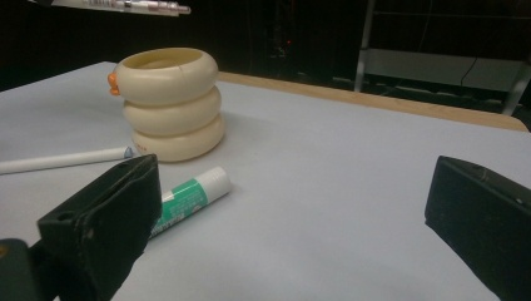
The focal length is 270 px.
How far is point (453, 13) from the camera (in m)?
1.40
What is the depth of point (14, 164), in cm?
28.5
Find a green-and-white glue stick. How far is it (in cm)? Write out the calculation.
Pixel: (207, 187)
Edge pixels: (177, 187), (192, 213)
Apparent size = sqrt((192 - 177)**2 + (213 - 187)**2) = 30 px
True size ~ 2.4 cm
Depth = focal length * true size / apparent size = 270 * 2.4 / 30 = 21.6 cm
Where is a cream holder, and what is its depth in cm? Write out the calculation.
Pixel: (163, 79)
Edge pixels: (123, 110), (219, 98)
Apparent size = sqrt((219 - 123)**2 + (110 - 98)**2) = 97 px
True size ~ 9.3 cm
Depth = focal length * true size / apparent size = 270 * 9.3 / 97 = 25.9 cm
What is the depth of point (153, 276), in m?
0.18
